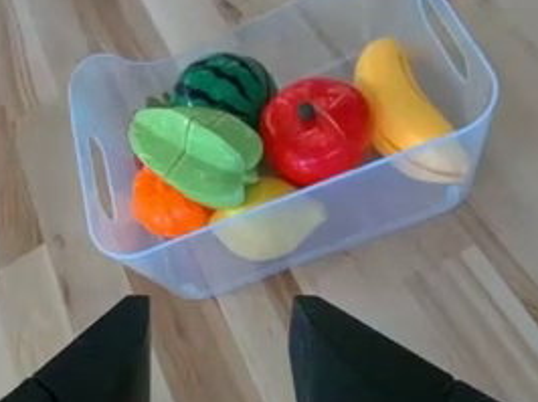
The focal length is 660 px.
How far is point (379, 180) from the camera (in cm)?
29.0
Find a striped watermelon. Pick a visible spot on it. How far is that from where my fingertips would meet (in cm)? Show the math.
Where the fingertips would meet: pixel (233, 331), depth: about 11.0 cm
Striped watermelon: pixel (223, 81), depth: about 34.7 cm
Ahead = object depth - fingertip depth = 34.7 - 11.0 = 23.7 cm
Right of the fingertips: about 1.7 cm
Down from the fingertips: about -9.1 cm
Distance = sqrt(ahead^2 + right^2 + down^2) = sqrt(23.7^2 + 1.7^2 + (-9.1)^2) = 25.4 cm
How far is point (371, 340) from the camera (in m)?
0.09
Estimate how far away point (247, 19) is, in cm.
45.3
